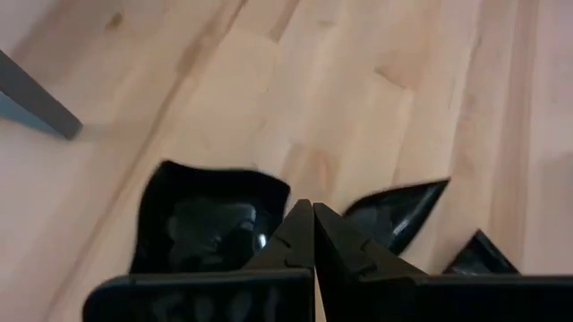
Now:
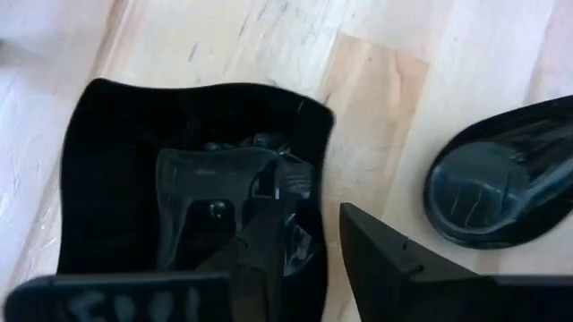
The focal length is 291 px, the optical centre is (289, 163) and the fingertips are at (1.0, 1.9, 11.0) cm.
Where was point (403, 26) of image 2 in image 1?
[328, 140]
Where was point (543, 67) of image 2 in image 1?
[399, 167]
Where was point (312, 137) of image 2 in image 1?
[275, 199]
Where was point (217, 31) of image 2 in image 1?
[224, 132]
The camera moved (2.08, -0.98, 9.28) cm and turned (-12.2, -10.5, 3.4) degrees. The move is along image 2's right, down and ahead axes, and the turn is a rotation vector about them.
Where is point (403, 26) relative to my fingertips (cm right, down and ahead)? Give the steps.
In image 1: (328, 140)
Lens distortion: small
With the camera's turn undone = (328, 140) rotated by (12.2, 10.5, -3.4) degrees = (384, 69)
Parallax in y = 69 - 26 = 43 px
Pixels from centre = 69 - 163 = -94 px
Depth = (focal length × move down - pixels from centre × move ahead) / parallax = (291 × (-0.98) - (-94) × 9.28) / 43 = (-285.18 - (-872.32)) / 43 = 587.14 / 43 = 13.7 cm
Right of the camera = (x - centre x) × depth / focal length = (403 - 289) × 13.7 / 291 = 5.4 cm
Down from the camera = (y - centre y) × depth / focal length = (26 - 163) × 13.7 / 291 = -6.4 cm
Offset = (right, down, depth) - fingertips = (5.4, -6.4, 13.7) - (1.0, 1.9, 11.0) = (4.4, -8.3, 2.7) cm
Between the fingers? no
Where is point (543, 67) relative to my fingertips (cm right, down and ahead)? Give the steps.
In image 1: (399, 167)
Lens distortion: small
With the camera's turn undone = (399, 167) rotated by (12.2, 10.5, -3.4) degrees = (467, 92)
Parallax in x = 467 - 543 = -76 px
Pixels from centre = 467 - 289 = 178 px
Depth = (focal length × move right - pixels from centre × move ahead) / parallax = (291 × 2.08 - 178 × 9.28) / (-76) = (605.28 - 1651.84) / (-76) = -1046.56 / (-76) = 13.8 cm
Right of the camera ≈ 12.2 cm
Down from the camera ≈ -4.6 cm
Offset = (right, down, depth) - fingertips = (12.2, -4.6, 13.8) - (1.0, 1.9, 11.0) = (11.2, -6.5, 2.8) cm
Between the fingers? no
